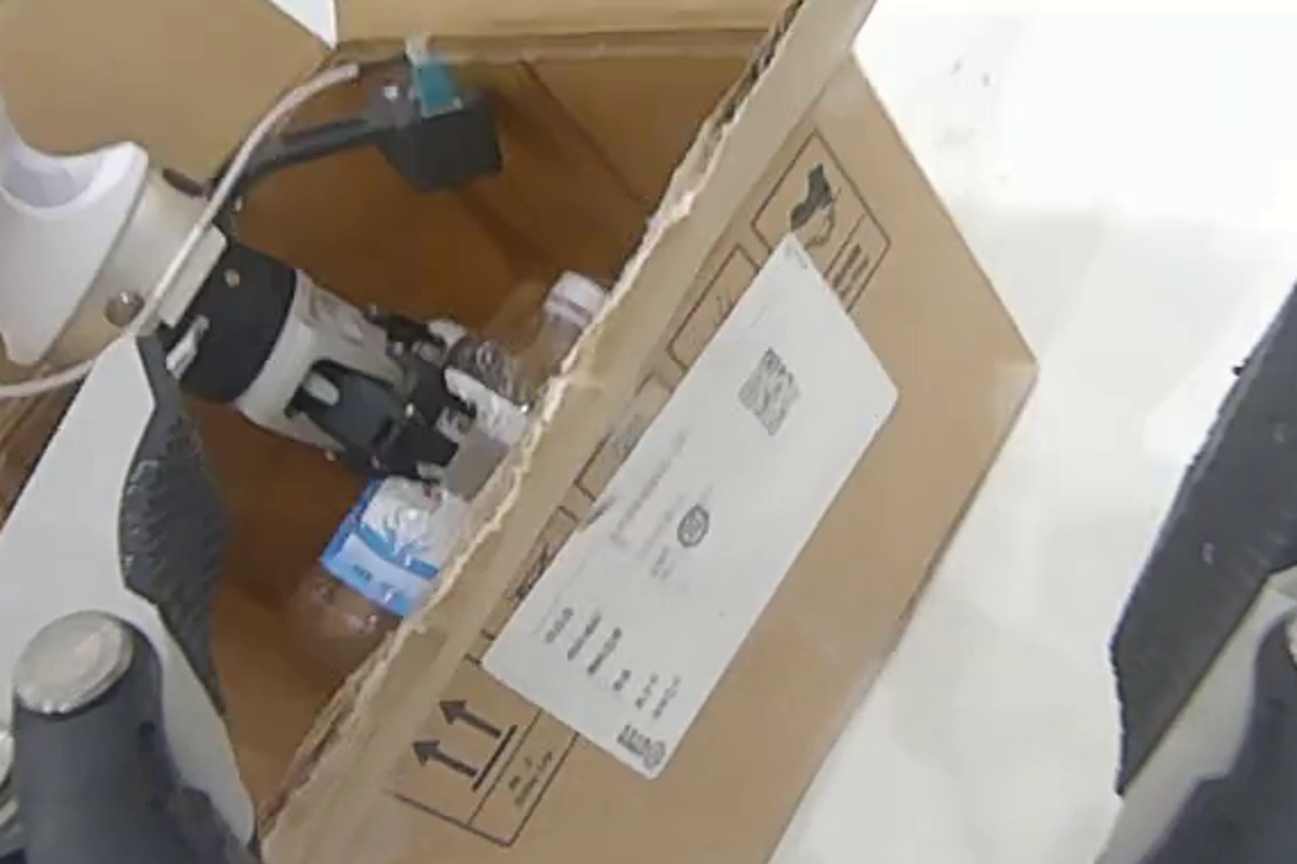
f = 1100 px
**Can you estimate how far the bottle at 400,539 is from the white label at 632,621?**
Approximately 0.141 meters.

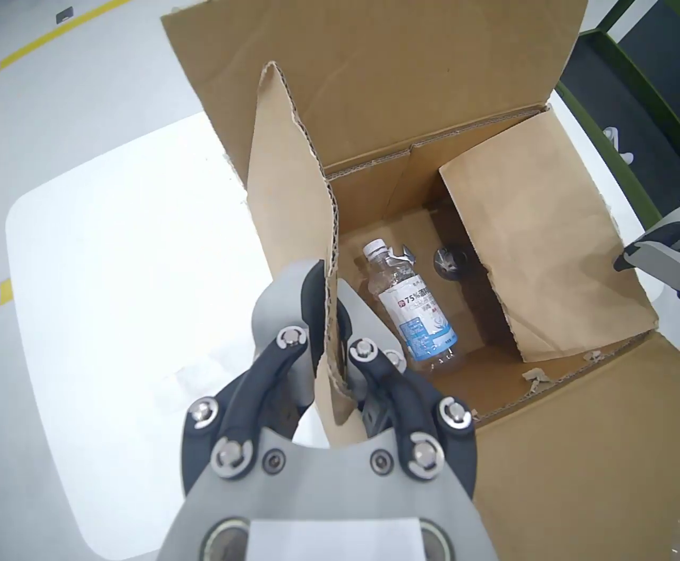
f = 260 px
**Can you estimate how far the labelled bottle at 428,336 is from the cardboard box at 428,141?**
Approximately 0.202 meters.

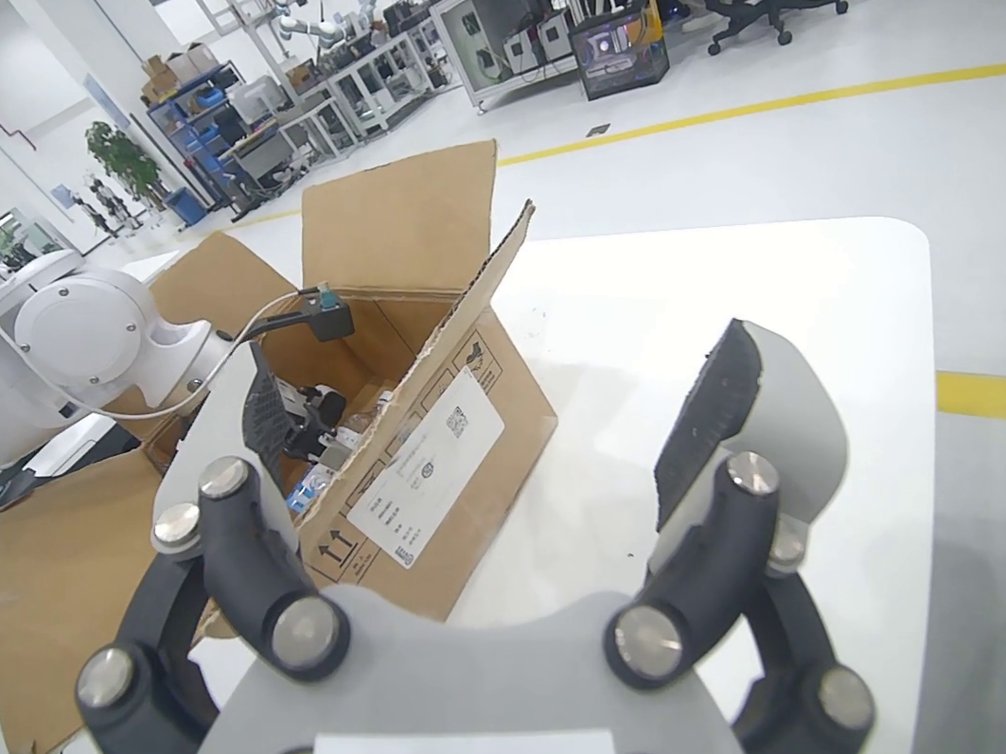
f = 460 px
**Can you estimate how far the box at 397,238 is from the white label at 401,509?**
Approximately 0.243 meters.

